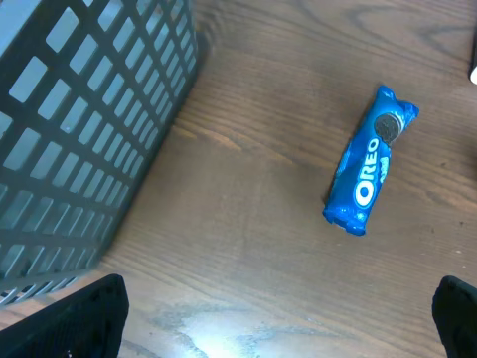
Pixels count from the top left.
Where's the blue Oreo pack relative to the claw, left or right?
1: right
2: left
Answer:
1: right
Report the distance the blue Oreo pack lies ahead of the fingertips along the gripper's heading.
1: 60.2 cm
2: 13.2 cm
3: 28.2 cm
Answer:
3: 28.2 cm
